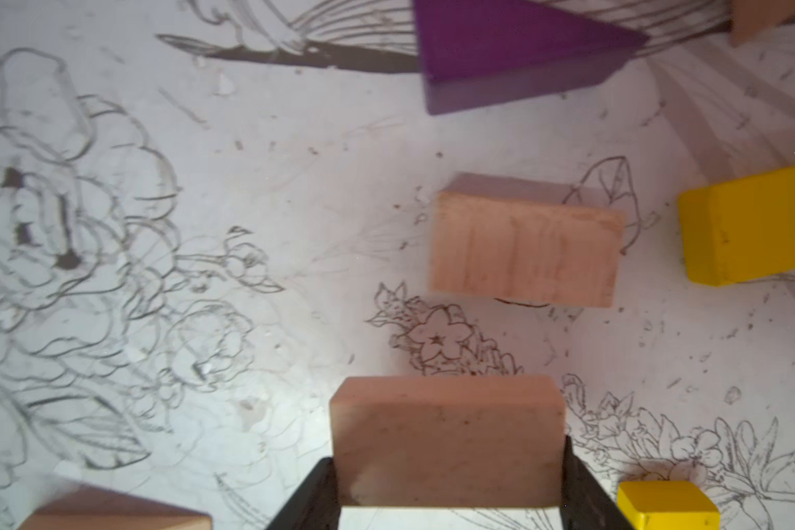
real length of the pale wooden block @ (437, 441)? Tell me briefly.
Answer:
I'd say 59 millimetres.
What's the depth to the pale wooden block @ (437, 441)? Tell me briefly.
Answer:
The camera is 89 millimetres from the pale wooden block @ (437, 441).
